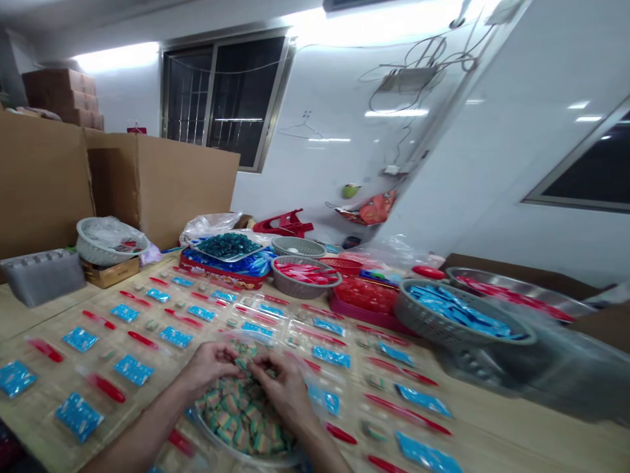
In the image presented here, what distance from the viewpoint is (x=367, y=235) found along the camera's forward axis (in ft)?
8.271

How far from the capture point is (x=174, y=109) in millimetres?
1816

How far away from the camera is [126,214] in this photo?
557 mm

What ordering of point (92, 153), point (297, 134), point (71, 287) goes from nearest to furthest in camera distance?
1. point (71, 287)
2. point (92, 153)
3. point (297, 134)

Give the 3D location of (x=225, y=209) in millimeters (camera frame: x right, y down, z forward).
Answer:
(-482, -214, 1139)

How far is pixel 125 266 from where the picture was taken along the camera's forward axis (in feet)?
1.633

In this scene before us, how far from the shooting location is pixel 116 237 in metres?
0.441

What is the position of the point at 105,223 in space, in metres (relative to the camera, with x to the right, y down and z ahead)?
(-0.555, -0.053, 0.399)

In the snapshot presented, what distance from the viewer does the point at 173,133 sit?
1.901 meters

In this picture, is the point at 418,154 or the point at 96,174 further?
the point at 418,154

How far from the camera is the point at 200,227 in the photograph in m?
0.794

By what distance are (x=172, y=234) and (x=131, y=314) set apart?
506mm

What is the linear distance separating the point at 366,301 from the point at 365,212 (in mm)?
1430

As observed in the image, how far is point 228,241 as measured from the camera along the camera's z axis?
2.457 ft

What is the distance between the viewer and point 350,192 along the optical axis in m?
2.206

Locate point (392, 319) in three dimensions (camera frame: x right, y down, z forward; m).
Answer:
(0.199, 0.321, 0.784)

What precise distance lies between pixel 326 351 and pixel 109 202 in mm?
951

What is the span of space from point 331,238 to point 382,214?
0.576m

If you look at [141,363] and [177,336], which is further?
[177,336]

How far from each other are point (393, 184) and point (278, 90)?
1.389m

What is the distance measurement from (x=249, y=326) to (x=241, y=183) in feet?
6.494

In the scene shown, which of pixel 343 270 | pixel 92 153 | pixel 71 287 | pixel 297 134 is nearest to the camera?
pixel 71 287
